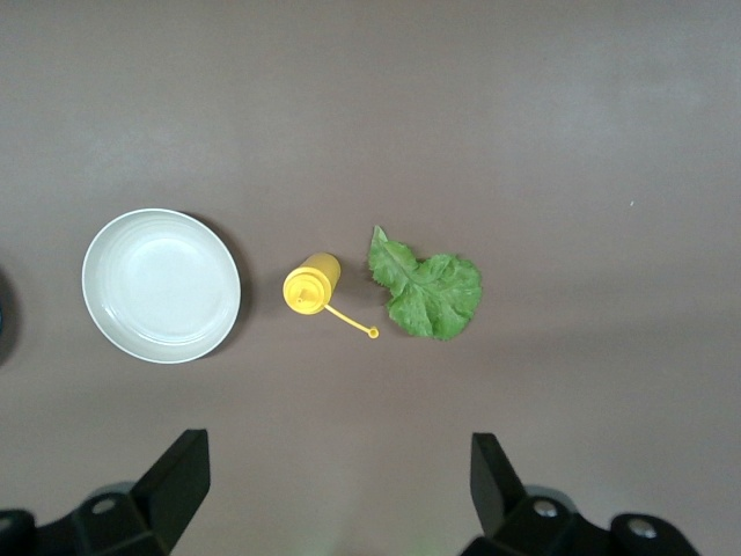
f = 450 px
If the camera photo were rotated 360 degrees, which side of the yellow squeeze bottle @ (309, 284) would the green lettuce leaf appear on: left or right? right
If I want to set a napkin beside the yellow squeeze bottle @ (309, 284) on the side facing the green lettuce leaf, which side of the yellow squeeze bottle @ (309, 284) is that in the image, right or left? right
